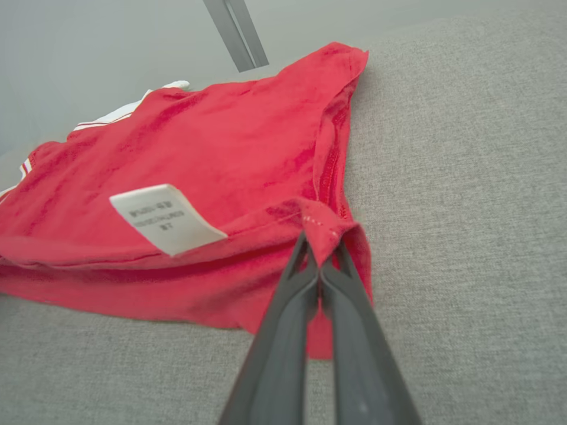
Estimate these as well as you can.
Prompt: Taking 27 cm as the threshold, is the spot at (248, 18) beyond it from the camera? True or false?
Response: true

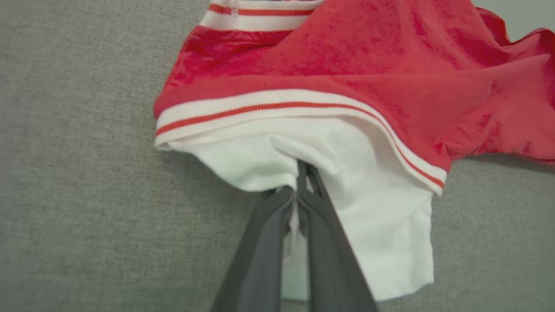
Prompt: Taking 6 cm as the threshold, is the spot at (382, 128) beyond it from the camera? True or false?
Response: true

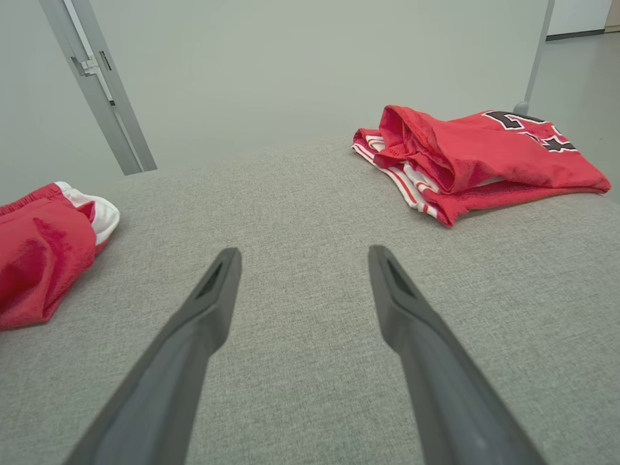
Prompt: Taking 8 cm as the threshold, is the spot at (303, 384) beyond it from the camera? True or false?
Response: true

